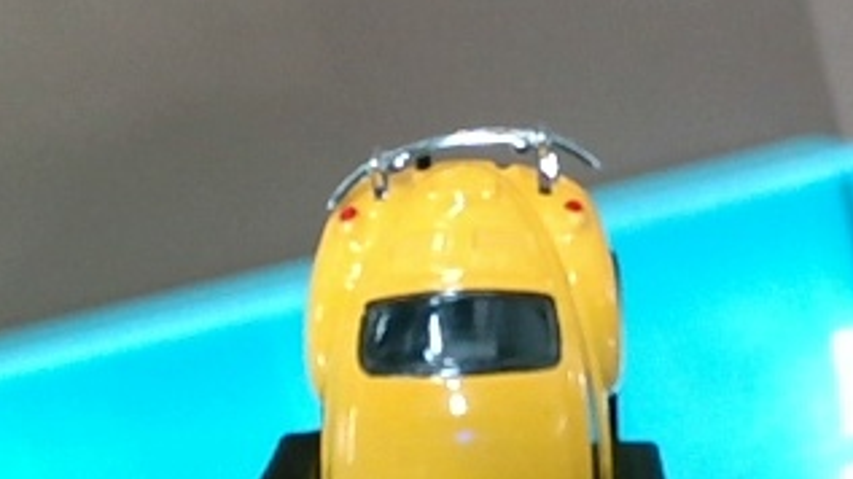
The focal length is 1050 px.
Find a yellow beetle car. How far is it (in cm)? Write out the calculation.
Position in the image: (464, 324)
Edge pixels: (325, 445), (610, 443)
Apparent span = sqrt((610 - 325)^2 + (445 - 443)^2) = 285 px
Physical span ≈ 4.0 cm
Distance = focal length * physical span / apparent span = 1050 * 4.0 / 285 = 14.7 cm
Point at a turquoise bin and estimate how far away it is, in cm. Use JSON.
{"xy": [827, 383], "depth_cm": 31.0}
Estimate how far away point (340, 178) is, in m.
0.320
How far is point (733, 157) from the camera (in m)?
0.306
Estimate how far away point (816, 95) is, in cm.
30.2
